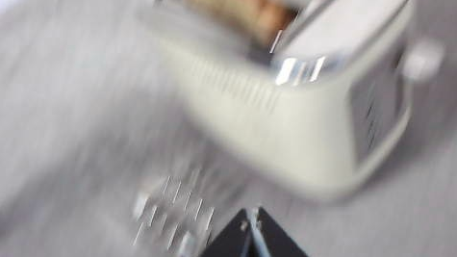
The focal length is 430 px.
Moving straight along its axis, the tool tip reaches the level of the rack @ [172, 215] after 30cm.
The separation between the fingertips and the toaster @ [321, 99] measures 21cm.
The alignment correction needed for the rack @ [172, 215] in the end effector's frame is 9cm to the left and 18cm down.
